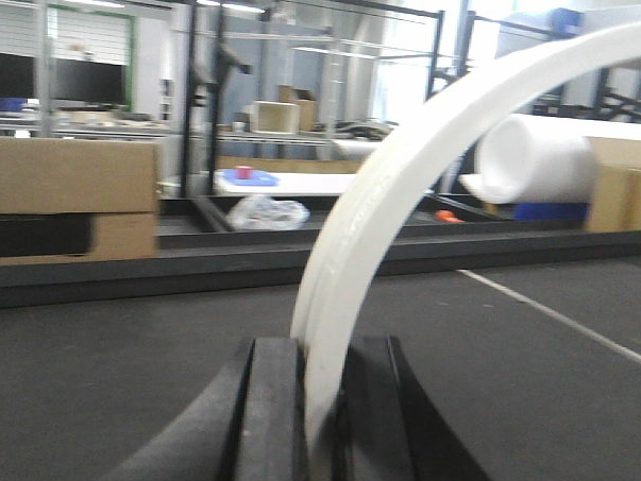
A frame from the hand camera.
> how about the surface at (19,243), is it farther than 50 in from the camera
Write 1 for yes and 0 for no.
0
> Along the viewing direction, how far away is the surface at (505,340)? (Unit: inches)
The depth is 37.6 in.
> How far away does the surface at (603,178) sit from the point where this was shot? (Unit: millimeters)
The depth is 1553 mm.
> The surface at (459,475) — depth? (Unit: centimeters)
It's 7.8 cm away.
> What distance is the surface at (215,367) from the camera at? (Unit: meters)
It's about 0.774 m away.
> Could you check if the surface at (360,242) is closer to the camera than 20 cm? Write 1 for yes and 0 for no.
1
